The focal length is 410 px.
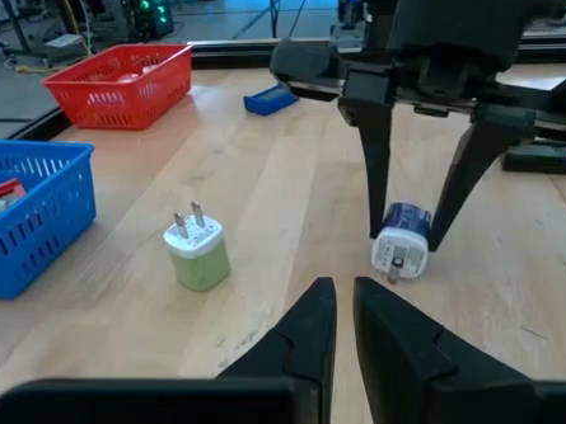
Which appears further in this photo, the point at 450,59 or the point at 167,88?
the point at 167,88

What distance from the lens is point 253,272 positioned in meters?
0.26

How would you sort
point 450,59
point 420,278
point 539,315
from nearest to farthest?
point 450,59, point 539,315, point 420,278

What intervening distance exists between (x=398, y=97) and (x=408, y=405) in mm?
188

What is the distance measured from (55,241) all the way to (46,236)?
0.01 metres

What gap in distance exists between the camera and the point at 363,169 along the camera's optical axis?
1.148 ft

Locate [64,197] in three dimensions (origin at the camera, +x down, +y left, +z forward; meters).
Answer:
(-0.010, 0.145, 0.281)

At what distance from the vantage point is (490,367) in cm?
5.9

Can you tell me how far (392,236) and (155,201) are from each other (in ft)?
0.66

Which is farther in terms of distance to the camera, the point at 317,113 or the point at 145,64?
the point at 145,64

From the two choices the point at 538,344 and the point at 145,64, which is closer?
the point at 538,344

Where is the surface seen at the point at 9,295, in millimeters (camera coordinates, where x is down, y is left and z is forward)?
(51, 165, 255)

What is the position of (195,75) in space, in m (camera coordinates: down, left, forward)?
(-0.198, 0.126, 0.606)

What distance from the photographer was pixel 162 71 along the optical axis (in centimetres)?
47.2

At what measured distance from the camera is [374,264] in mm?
236

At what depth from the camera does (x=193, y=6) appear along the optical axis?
16.639 ft

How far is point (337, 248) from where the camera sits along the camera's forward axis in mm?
270

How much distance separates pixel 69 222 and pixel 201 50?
441mm

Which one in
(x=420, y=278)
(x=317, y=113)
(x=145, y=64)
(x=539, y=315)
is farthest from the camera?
(x=145, y=64)

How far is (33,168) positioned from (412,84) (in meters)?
0.28

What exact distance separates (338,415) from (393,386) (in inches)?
4.82

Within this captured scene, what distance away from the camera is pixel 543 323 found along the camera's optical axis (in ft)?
0.68

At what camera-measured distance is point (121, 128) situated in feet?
1.52
